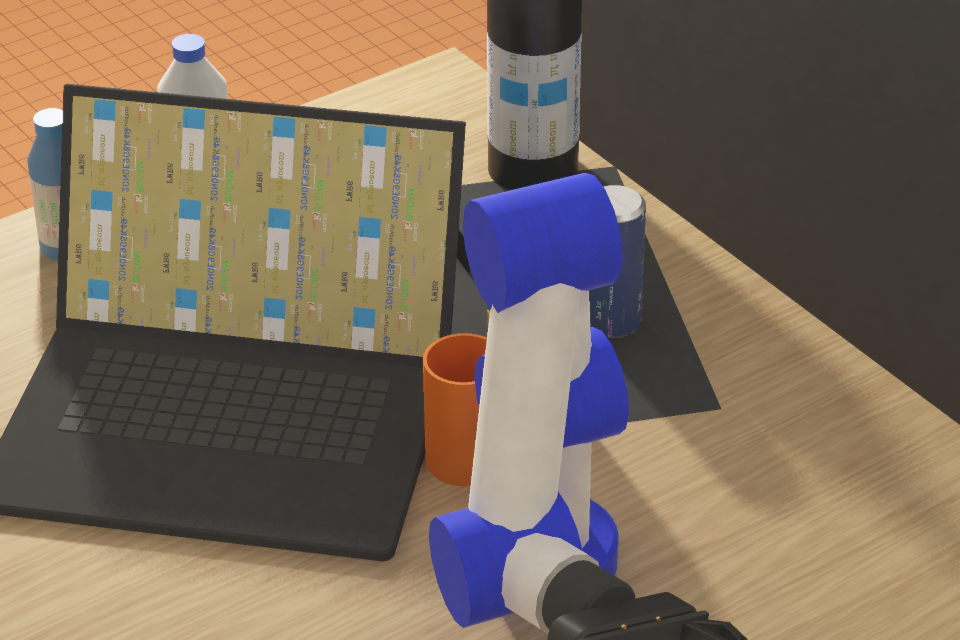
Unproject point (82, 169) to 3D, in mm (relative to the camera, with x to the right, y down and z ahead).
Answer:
(-346, -131, 2176)

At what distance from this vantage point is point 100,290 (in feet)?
7.212

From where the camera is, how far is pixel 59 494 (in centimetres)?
203.8

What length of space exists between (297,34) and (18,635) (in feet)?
7.735

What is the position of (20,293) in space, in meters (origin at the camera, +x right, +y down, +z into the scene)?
(-0.418, -0.024, 2.272)

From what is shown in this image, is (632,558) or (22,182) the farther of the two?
(22,182)

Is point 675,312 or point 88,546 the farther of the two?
point 675,312

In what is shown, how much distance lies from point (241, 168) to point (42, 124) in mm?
208

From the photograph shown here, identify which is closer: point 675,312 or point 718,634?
point 718,634

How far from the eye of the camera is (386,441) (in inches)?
82.19

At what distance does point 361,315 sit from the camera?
2163 millimetres

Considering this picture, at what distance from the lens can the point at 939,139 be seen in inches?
89.76

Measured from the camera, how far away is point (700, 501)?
2045 mm

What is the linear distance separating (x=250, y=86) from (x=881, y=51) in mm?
1901

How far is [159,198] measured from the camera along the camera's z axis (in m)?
2.170

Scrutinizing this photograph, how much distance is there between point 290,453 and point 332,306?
0.510 ft

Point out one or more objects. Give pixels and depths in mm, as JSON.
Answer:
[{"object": "laptop", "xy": [239, 321], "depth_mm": 2183}]

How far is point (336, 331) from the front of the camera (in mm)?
2170
